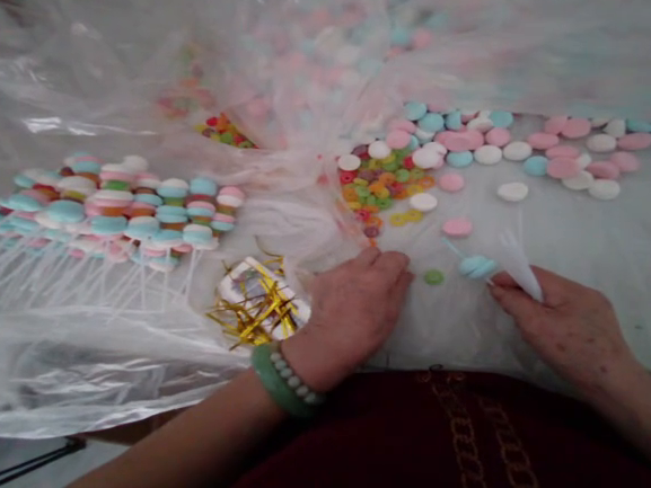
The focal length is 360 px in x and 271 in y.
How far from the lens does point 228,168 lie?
0.369m

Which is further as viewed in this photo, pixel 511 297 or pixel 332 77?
pixel 332 77

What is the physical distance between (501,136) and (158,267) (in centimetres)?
40.4

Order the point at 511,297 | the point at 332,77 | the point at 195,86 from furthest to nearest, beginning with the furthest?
the point at 195,86
the point at 332,77
the point at 511,297

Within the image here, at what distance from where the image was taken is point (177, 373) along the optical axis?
1.141 ft

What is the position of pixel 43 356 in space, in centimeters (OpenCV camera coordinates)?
(-26.5, 13.8, 36.8)

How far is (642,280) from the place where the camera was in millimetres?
310

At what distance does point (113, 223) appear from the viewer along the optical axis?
34.2 cm

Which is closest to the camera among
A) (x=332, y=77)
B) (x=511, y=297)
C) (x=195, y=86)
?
(x=511, y=297)

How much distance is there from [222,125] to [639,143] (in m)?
0.441

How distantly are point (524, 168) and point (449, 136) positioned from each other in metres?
0.085

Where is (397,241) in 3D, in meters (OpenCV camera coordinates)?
(0.073, -0.005, 0.368)

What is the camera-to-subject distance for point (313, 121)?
361 millimetres

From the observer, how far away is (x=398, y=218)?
370 mm

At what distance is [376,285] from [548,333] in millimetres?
122

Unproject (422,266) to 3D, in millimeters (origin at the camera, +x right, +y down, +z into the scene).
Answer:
(94, 29, 355)

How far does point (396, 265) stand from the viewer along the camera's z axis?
307 mm

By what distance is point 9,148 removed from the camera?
0.369 meters

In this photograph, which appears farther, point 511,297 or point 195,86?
point 195,86

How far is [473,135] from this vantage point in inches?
13.78

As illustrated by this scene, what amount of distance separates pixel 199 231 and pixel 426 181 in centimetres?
24.5

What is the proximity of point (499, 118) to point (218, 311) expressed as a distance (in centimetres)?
39.2

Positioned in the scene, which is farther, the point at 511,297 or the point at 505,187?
the point at 505,187
